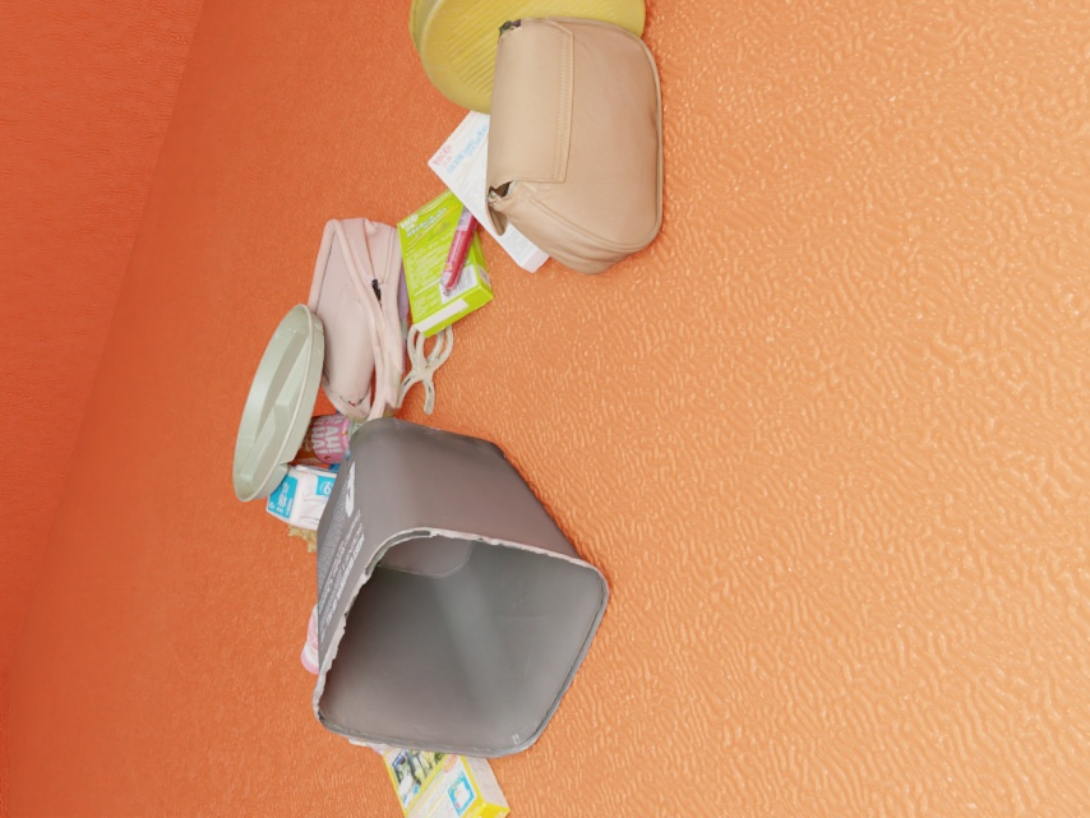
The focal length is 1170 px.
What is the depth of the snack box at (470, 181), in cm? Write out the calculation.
Edges: (444, 141), (548, 256)
True span: about 14.0 cm
Apparent span = sqrt((548 - 444)^2 + (256 - 141)^2) = 155 px
Depth = focal length * true span / apparent span = 1170 * 14.0 / 155 = 105.7 cm
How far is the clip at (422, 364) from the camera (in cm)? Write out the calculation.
Edges: (444, 328), (432, 414)
True span: about 9.1 cm
Apparent span = sqrt((444 - 432)^2 + (414 - 328)^2) = 87 px
Depth = focal length * true span / apparent span = 1170 * 9.1 / 87 = 122.4 cm
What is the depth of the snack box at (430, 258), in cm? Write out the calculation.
Edges: (425, 205), (456, 322)
True span: about 12.6 cm
Apparent span = sqrt((456 - 425)^2 + (322 - 205)^2) = 121 px
Depth = focal length * true span / apparent span = 1170 * 12.6 / 121 = 121.8 cm
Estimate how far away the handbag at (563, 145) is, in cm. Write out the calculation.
Edges: (578, 19), (578, 272)
True span: about 20.1 cm
Apparent span = 272 - 19 = 253 px
Depth = focal length * true span / apparent span = 1170 * 20.1 / 253 = 93.0 cm
